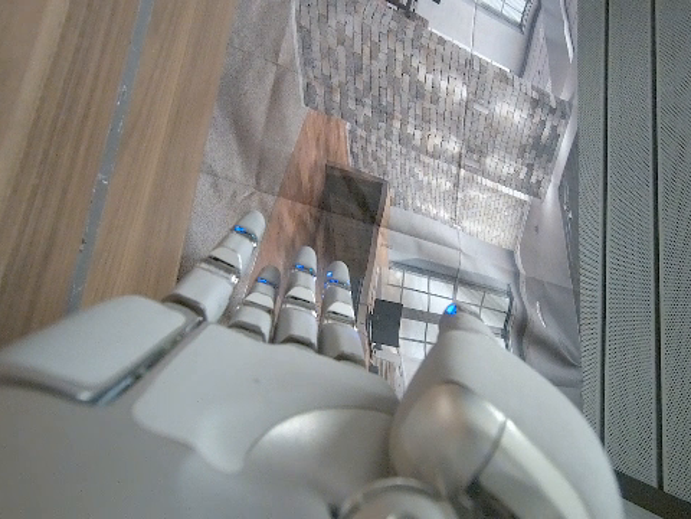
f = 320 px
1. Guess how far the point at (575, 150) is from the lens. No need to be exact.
Around 31 inches.
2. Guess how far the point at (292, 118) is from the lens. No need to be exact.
Around 23 inches.
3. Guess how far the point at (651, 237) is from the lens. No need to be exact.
Around 46 inches.
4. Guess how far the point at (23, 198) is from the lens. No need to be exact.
Around 7 inches.
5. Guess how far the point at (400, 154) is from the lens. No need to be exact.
Around 25 inches.
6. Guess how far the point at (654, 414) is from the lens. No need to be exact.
Around 43 inches.
